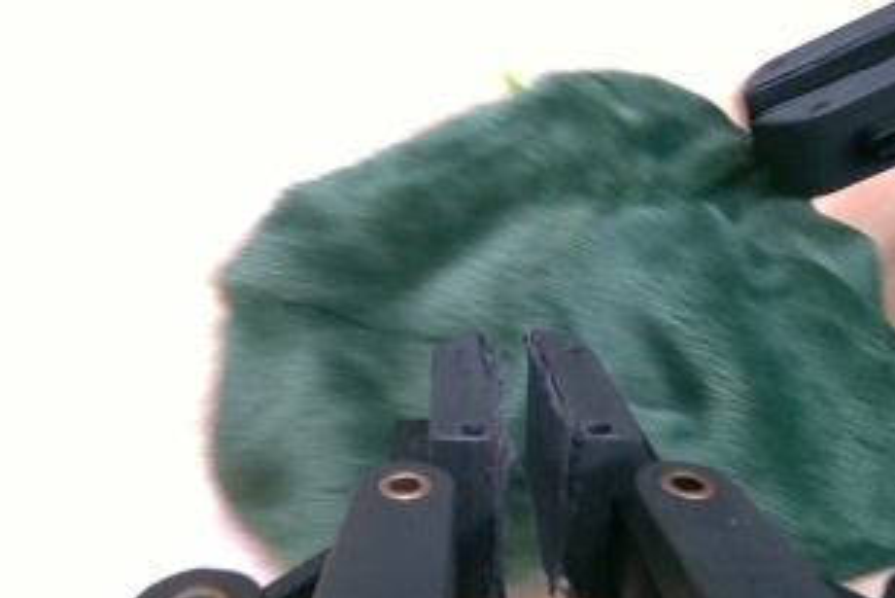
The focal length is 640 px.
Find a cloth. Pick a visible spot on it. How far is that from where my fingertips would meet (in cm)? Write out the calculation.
Where the fingertips would meet: pixel (494, 392), depth ≈ 11.4 cm
Cloth: pixel (578, 214), depth ≈ 15.3 cm
Forward = object depth - fingertip depth = 15.3 - 11.4 = 3.9 cm
Right of the fingertips ≈ 2.4 cm
Down from the fingertips ≈ -4.0 cm
Total distance = √(forward² + right² + down²) = √(3.9² + 2.4² + (-4.0)²) = 6.1 cm
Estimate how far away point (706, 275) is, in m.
0.147
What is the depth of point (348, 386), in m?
0.118
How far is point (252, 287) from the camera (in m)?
0.131
